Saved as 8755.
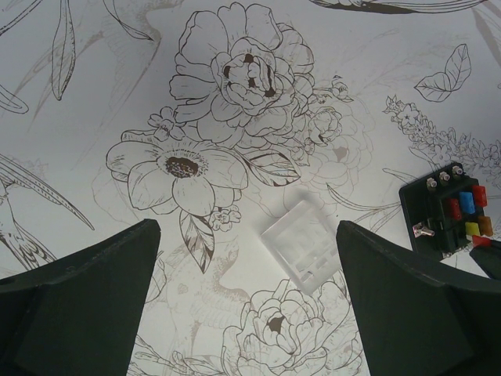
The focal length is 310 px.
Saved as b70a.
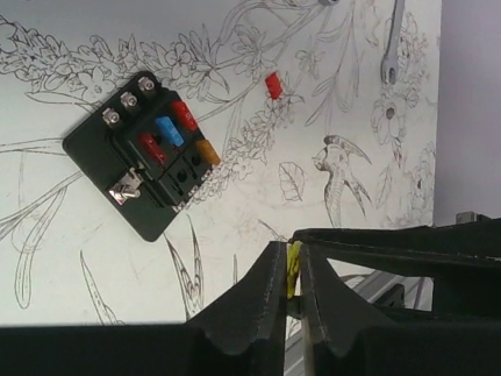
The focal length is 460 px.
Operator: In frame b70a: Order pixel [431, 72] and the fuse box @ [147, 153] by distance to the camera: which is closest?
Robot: fuse box @ [147, 153]
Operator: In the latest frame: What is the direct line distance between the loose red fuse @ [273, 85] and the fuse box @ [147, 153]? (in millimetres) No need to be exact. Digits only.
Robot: 146
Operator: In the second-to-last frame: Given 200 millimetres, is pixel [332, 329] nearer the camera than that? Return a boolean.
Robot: false
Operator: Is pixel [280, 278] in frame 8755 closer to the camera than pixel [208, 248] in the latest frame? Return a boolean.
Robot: true
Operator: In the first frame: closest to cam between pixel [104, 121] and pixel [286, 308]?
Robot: pixel [104, 121]
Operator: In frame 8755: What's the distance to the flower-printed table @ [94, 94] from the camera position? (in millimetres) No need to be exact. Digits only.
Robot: 200
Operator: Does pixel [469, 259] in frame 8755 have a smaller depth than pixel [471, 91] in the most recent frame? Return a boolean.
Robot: true
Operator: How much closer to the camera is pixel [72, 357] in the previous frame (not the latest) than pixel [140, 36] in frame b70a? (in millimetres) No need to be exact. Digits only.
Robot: 202
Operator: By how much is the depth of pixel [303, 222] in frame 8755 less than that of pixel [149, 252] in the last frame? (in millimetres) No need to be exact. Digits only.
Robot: 52
